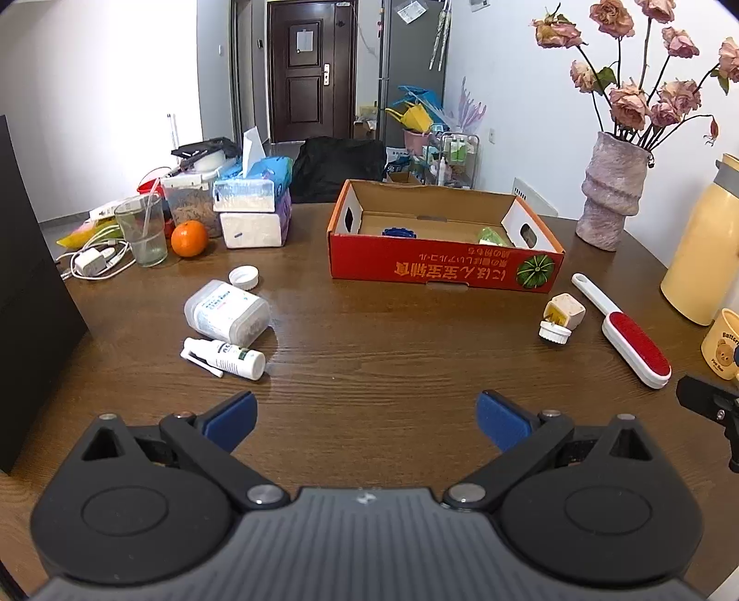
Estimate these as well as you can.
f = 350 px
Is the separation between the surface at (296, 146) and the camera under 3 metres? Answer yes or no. No.
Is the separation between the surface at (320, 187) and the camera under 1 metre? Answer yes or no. No.
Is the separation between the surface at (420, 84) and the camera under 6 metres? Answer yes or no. Yes.
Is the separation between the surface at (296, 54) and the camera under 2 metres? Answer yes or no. No.
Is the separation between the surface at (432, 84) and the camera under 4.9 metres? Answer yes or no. Yes.
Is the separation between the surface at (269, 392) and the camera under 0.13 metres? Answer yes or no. No.
